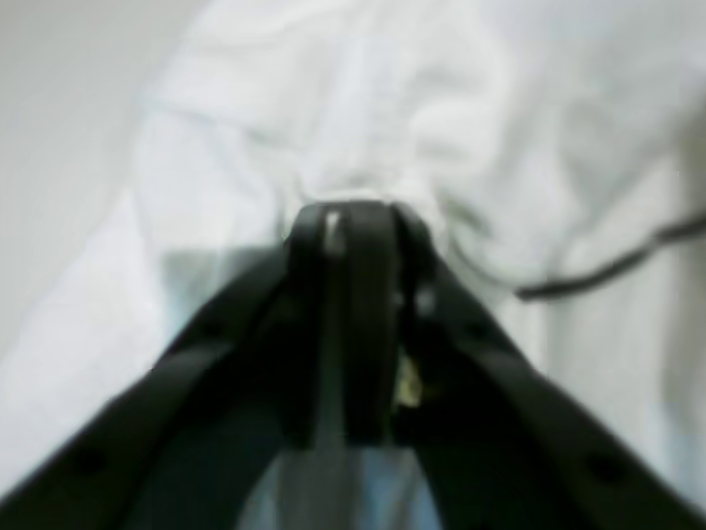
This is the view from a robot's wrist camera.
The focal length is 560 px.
Query: What's the depth to the surface at column 103, row 172?
A. 5.8 centimetres
B. 12.9 centimetres
Result: B. 12.9 centimetres
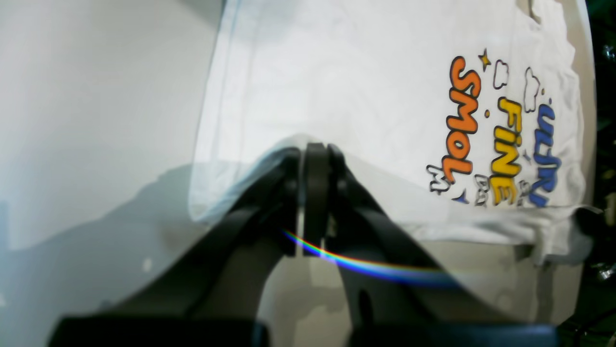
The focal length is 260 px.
Query: What's the depth to the surface at column 97, row 17?
A. 30.0 centimetres
B. 15.1 centimetres
C. 7.6 centimetres
D. 3.8 centimetres
Result: B. 15.1 centimetres
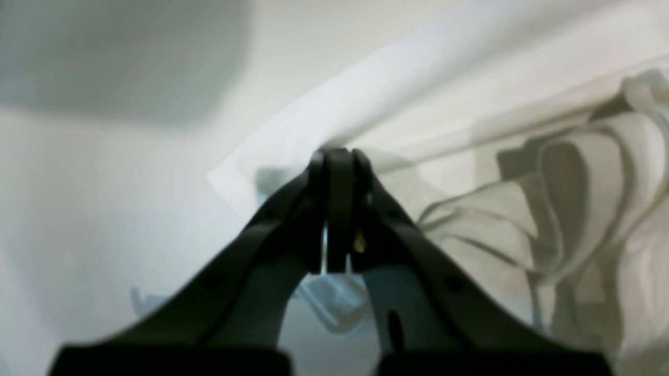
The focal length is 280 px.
Query: What's the depth to the surface at column 94, row 227?
A. 8.0 centimetres
B. 13.6 centimetres
Result: B. 13.6 centimetres
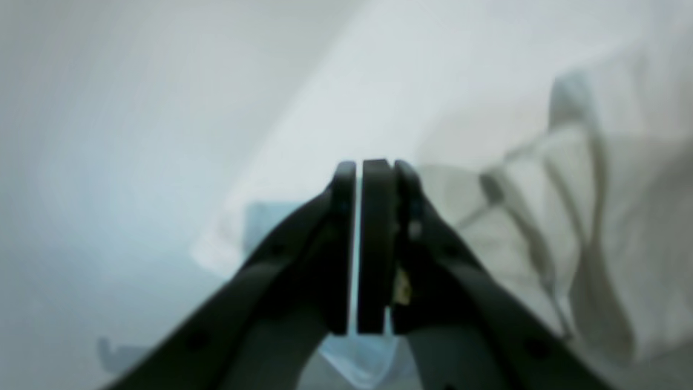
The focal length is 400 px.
Query: What's the depth to the surface at column 337, row 90?
A. 29.0 centimetres
B. 55.9 centimetres
C. 15.1 centimetres
D. 107.7 centimetres
Result: C. 15.1 centimetres
